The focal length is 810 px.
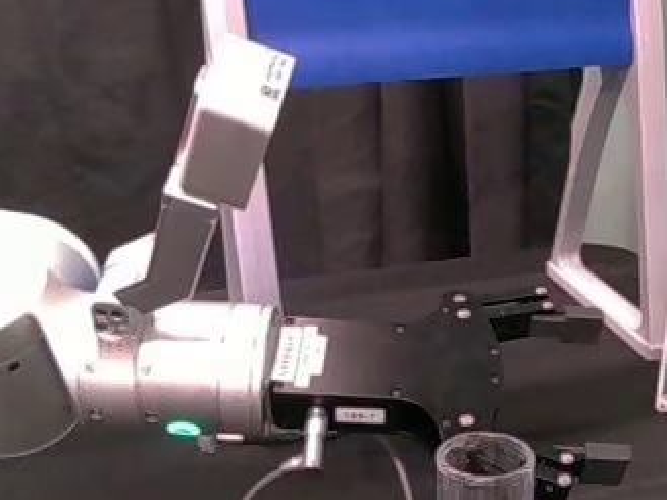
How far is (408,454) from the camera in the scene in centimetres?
47.7

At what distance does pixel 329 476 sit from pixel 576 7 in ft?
1.104

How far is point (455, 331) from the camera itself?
35.0 cm

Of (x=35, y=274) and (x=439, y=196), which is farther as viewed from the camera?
(x=439, y=196)

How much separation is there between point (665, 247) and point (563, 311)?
219 mm

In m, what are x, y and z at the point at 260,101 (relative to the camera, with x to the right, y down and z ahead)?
(-0.021, -0.044, 0.246)

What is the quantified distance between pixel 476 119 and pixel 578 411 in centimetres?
44.1

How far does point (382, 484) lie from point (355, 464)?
0.026 meters

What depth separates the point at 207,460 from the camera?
490mm

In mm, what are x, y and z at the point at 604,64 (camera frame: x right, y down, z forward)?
(183, -126, 528)

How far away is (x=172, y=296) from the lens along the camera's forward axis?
0.310 meters

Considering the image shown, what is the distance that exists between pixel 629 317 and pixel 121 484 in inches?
14.87

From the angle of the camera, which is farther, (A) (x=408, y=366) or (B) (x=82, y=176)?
(B) (x=82, y=176)

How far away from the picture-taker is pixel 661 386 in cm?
49.9

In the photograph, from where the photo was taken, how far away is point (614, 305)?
620 mm

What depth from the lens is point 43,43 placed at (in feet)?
3.664

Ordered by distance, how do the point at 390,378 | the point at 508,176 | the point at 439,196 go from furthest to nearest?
the point at 439,196
the point at 508,176
the point at 390,378

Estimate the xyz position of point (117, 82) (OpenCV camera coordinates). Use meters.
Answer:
(-0.291, -0.227, 1.143)

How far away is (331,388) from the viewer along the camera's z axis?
32.8cm

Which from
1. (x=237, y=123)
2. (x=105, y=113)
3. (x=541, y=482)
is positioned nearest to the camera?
(x=237, y=123)

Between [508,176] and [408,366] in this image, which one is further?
[508,176]

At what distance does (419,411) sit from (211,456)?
209mm

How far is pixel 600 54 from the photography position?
0.525 meters
